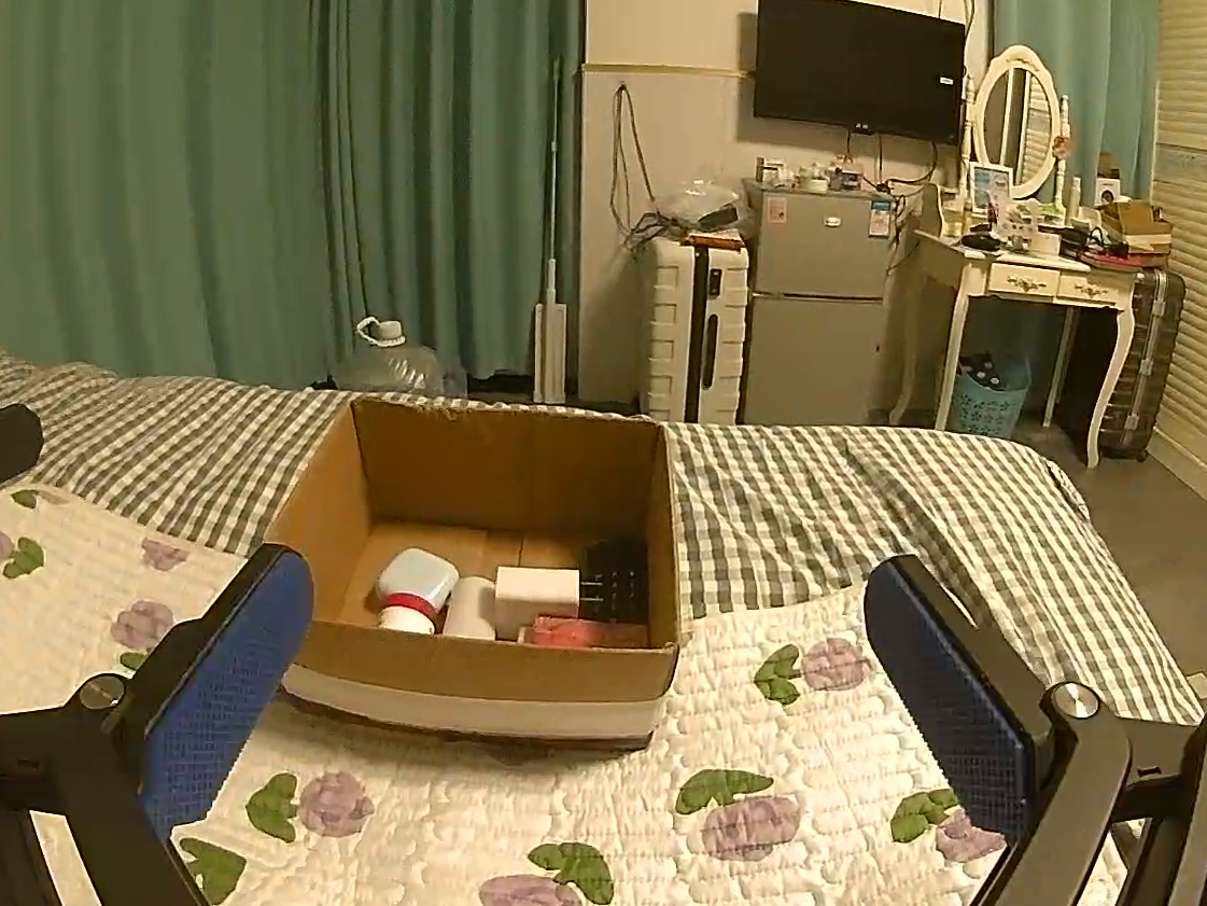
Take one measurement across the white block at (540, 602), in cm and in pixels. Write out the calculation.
True size ≈ 5.0 cm
Opposite edges: (493, 602), (578, 602)
Size in pixels = 578 − 493 = 85 px
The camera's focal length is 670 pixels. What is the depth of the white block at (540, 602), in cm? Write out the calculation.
Distance from the camera = focal length × true size / size in pixels = 670 × 5.0 / 85 = 39.4 cm
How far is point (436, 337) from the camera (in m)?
2.37
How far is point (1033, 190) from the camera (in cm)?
184.4
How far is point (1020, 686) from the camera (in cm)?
6.5
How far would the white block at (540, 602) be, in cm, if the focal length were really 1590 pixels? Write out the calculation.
Distance from the camera = focal length × true size / size in pixels = 1590 × 5.0 / 85 = 93.5 cm
